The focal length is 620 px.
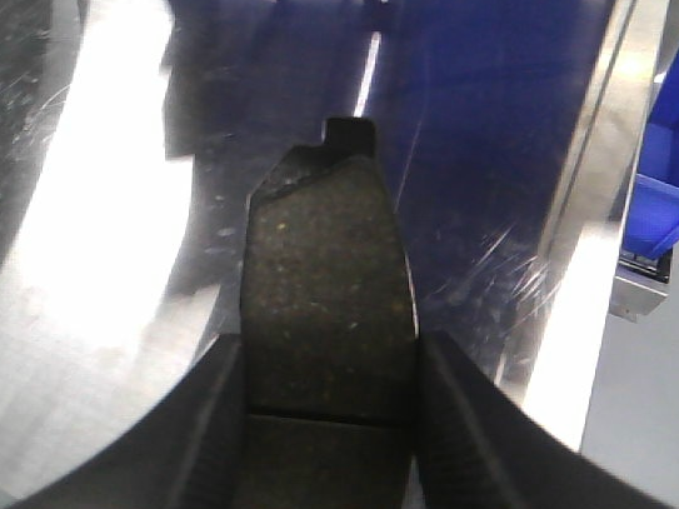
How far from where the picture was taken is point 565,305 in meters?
0.328

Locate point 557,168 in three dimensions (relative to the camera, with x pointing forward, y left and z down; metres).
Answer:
(0.377, -0.132, -0.053)

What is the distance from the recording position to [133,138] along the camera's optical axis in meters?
0.418

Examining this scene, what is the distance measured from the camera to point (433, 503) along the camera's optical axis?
0.104 m

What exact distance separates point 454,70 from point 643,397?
0.792 meters

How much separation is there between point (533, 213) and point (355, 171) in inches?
10.61

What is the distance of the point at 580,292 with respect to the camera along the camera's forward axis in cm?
33.2

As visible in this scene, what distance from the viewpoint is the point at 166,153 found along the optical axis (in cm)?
40.8

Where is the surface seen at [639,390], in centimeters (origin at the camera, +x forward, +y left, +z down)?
(101.8, -48.0, 21.7)

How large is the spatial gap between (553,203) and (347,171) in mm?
278

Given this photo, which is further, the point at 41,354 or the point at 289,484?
the point at 41,354

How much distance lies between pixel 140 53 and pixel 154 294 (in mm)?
217

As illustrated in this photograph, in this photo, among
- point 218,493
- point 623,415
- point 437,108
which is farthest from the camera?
point 623,415

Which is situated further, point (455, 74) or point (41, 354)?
point (455, 74)

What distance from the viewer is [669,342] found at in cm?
105.1

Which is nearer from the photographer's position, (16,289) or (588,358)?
(588,358)

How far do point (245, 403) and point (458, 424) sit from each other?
41mm

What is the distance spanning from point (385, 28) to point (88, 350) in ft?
1.015

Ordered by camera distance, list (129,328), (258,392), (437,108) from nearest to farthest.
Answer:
(258,392)
(129,328)
(437,108)

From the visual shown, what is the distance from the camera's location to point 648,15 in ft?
1.477

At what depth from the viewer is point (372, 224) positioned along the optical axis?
0.377ft

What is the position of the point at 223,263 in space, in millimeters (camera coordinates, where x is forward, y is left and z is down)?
(358, 67, 5)

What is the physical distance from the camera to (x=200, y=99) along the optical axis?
43.4cm
